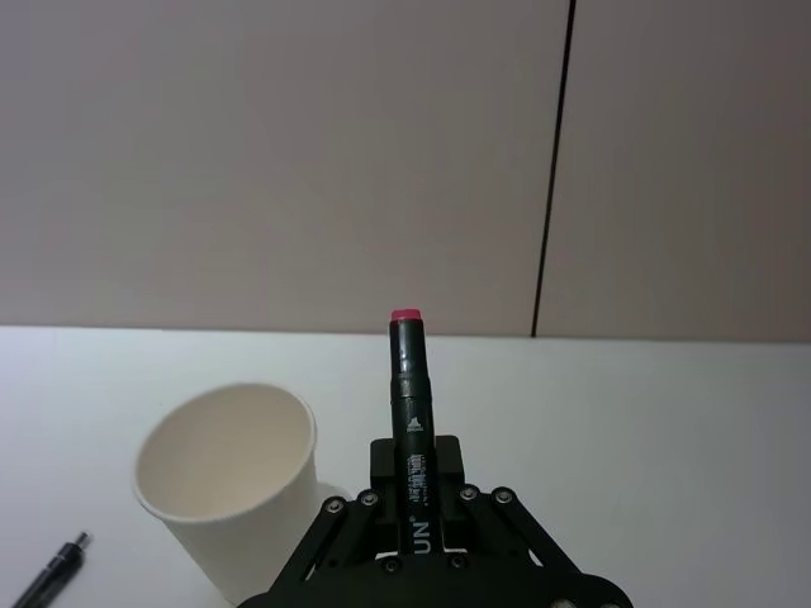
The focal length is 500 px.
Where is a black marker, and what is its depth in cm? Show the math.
Location: (412, 414)
Edge pixels: (393, 433), (434, 430)
Size in the image = √((434 - 393)² + (433 - 430)²) = 41 px
Physical size ≈ 1.3 cm
Distance = focal length × physical size / size in the image = 500 × 1.3 / 41 = 15.9 cm
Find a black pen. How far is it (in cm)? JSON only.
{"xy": [69, 560], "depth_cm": 31.9}
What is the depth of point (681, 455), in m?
0.371
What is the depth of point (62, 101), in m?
0.403
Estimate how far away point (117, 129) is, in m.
0.415
